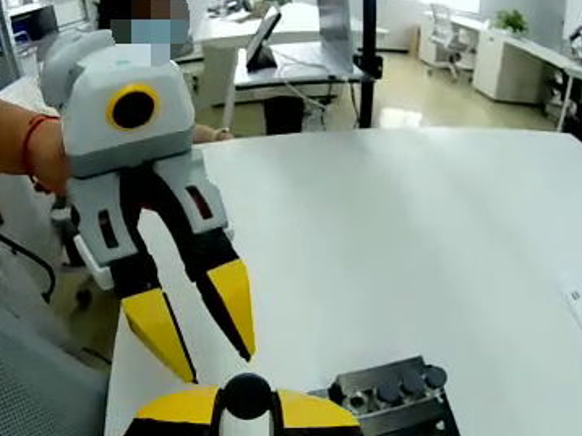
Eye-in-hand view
**Can you measure the small black round rubber stopper near x=243, y=391 to pixel x=496, y=292?
Options: 38.6 centimeters | 60.1 centimeters**
38.6 centimeters

**Can you measure pixel x=488, y=99 to pixel x=342, y=98?
Options: 179.8 centimeters | 368.6 centimeters**
179.8 centimeters

**Can you measure pixel x=41, y=368 to pixel x=529, y=206?
Options: 72.8 centimeters | 130.8 centimeters**
72.8 centimeters

**Can you measure pixel x=68, y=423 to pixel x=381, y=146?
Options: 65.2 centimeters | 17.1 centimeters | 33.4 centimeters | 127.4 centimeters**
65.2 centimeters

**When you look at this picture and think about how far things are from the camera, which would you say is nearer, pixel x=68, y=423 or the small black round rubber stopper near x=243, y=391?
Options: pixel x=68, y=423 | the small black round rubber stopper near x=243, y=391**
the small black round rubber stopper near x=243, y=391

